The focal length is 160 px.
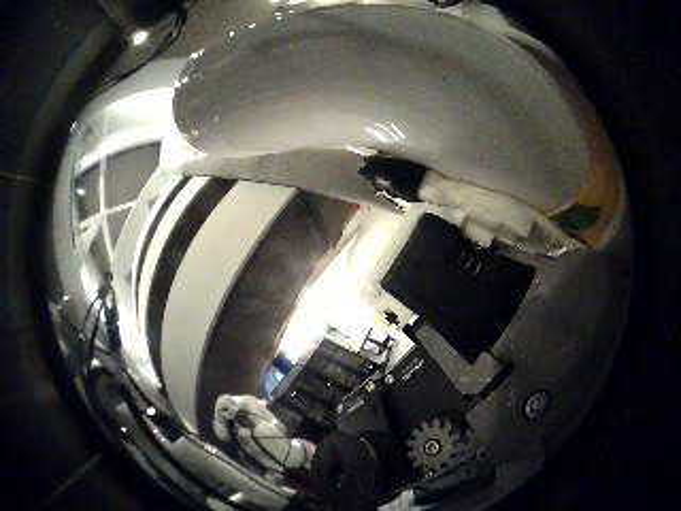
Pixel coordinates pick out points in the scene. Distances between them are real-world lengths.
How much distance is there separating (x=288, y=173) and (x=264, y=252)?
3.581 feet

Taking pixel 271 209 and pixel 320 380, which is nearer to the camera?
pixel 271 209

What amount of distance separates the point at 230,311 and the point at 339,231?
2428mm

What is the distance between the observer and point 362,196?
1715 millimetres

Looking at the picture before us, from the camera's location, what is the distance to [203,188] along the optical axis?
7.944ft

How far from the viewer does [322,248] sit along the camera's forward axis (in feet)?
10.25

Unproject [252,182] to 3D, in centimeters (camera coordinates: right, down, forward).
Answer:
(-139.9, -111.5, 227.0)

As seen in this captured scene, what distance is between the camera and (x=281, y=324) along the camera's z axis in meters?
2.77

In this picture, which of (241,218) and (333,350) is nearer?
(241,218)

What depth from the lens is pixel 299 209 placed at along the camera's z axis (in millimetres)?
2197

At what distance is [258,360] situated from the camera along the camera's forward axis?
2439mm

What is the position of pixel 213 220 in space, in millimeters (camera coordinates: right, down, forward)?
(-1853, -466, 1986)

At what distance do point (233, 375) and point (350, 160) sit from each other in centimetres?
354.2

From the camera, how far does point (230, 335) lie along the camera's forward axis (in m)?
1.75

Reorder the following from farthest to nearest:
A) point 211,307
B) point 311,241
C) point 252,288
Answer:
point 311,241 → point 252,288 → point 211,307

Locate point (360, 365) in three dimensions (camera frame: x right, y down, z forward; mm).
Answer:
(479, 2638, 3304)

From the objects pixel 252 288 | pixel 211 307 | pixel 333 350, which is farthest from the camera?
pixel 333 350

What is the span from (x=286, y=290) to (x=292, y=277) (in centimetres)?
23.7

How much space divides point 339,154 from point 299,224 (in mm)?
1124

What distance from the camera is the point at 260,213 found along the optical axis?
1.92m

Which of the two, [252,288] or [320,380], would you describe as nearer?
[252,288]

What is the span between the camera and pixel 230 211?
2010mm

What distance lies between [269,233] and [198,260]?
43.04 inches
